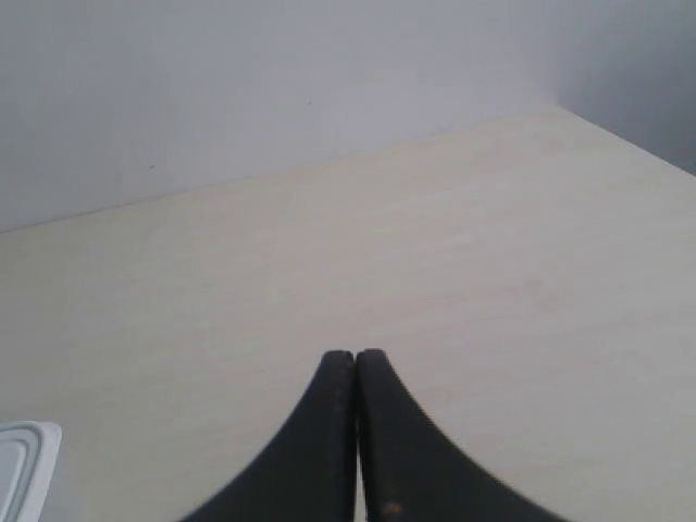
Where along the depth axis is the white container located at (x=24, y=462), counting from the camera? No need to be exact.
11 in

Say the depth of pixel (x=651, y=404). No need to be exact.
13 in

If you measured straight from the white container located at (x=24, y=462) to pixel (x=628, y=51) with a ruler, what would you get? No need to be exact.
30 in

what is distance of pixel (x=544, y=326) to the camera
No need to be exact.
15 in

